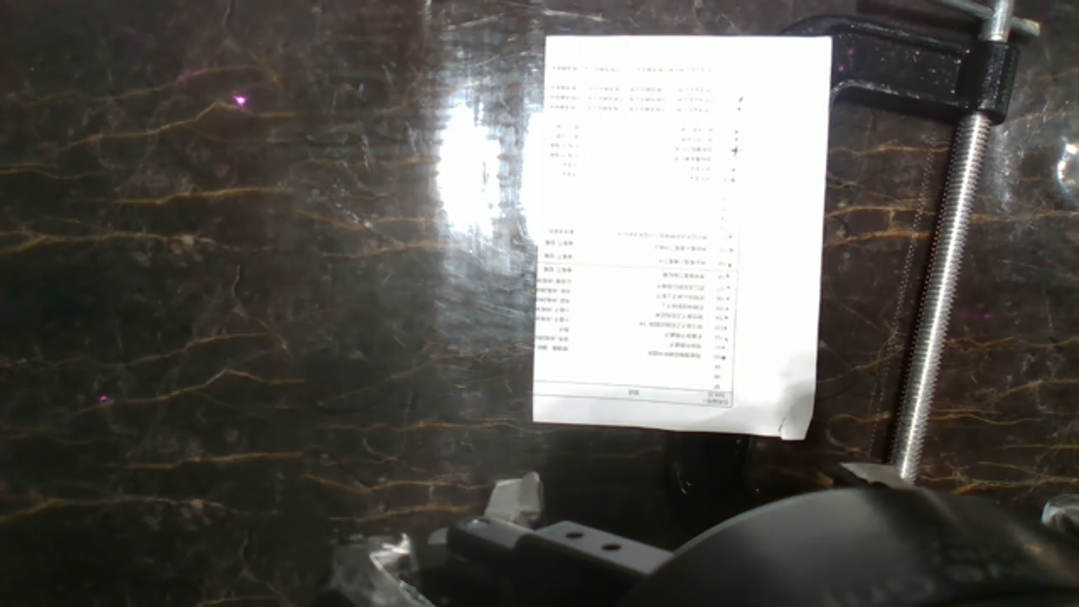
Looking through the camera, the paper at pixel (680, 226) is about 0.41 metres away.
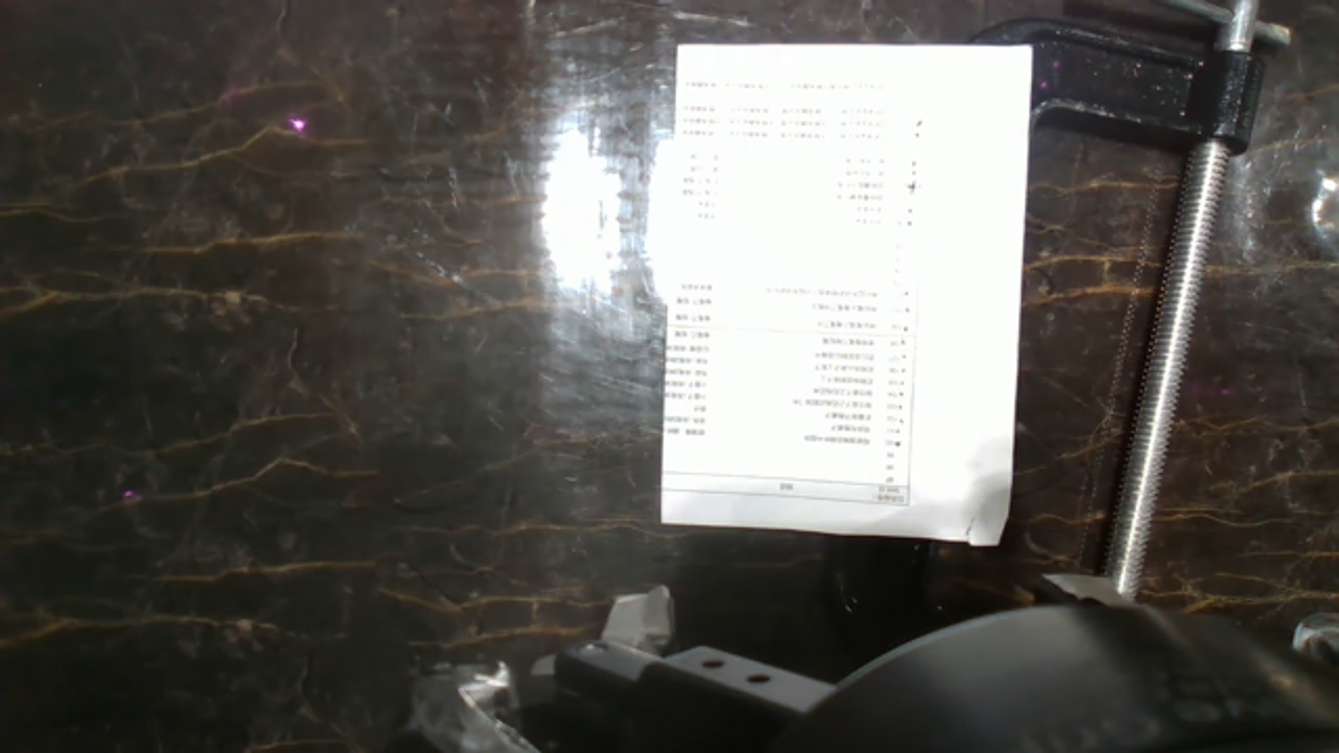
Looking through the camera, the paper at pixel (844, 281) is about 0.41 metres away.
